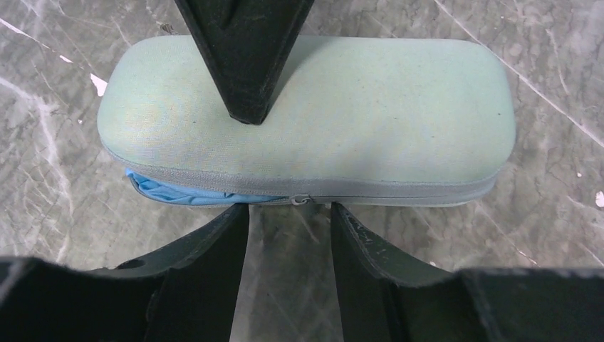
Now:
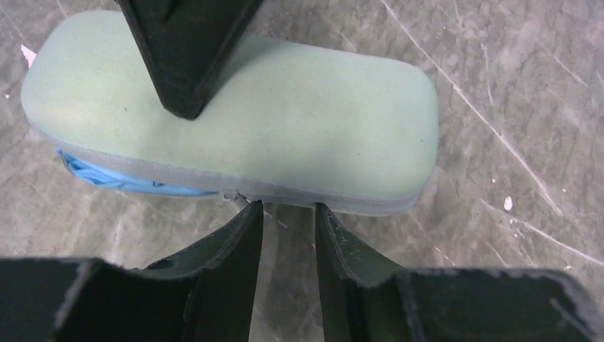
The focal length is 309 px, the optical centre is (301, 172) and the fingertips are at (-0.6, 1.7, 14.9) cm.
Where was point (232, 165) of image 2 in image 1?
[302, 166]
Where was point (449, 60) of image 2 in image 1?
[511, 50]
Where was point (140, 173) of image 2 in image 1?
[210, 185]
